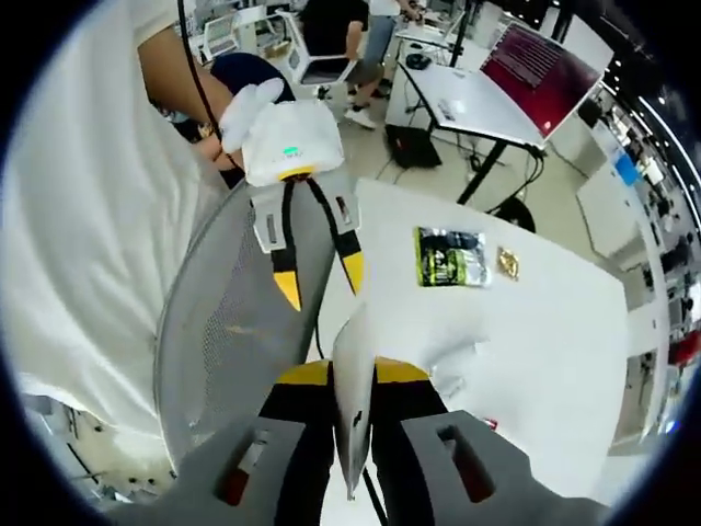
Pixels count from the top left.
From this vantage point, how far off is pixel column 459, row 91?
36.7 centimetres, roughly.
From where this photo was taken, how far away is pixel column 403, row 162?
I'd estimate 146.4 centimetres.
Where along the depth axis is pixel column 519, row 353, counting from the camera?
Somewhere near 33.1 centimetres.
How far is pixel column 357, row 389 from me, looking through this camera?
The depth is 7.6 centimetres.
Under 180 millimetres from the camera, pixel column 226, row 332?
No.
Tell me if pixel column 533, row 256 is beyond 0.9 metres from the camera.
No.
